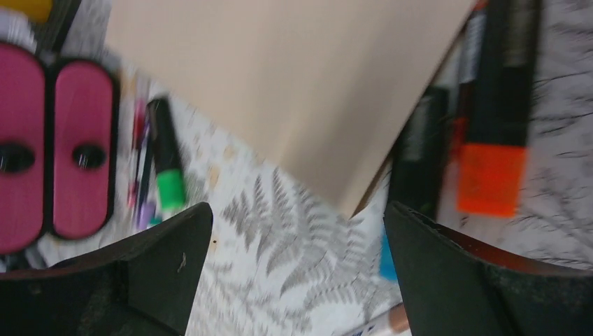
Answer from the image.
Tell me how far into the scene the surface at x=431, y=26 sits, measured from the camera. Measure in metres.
0.157
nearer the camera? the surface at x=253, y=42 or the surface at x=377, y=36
surface at x=377, y=36
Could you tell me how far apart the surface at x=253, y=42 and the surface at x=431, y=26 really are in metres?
0.114
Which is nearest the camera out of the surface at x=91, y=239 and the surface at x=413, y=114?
surface at x=413, y=114
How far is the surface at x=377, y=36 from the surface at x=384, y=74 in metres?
0.024
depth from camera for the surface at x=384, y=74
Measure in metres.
0.170
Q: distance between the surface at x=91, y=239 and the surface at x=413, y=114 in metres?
0.421
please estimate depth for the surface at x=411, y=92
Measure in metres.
0.158
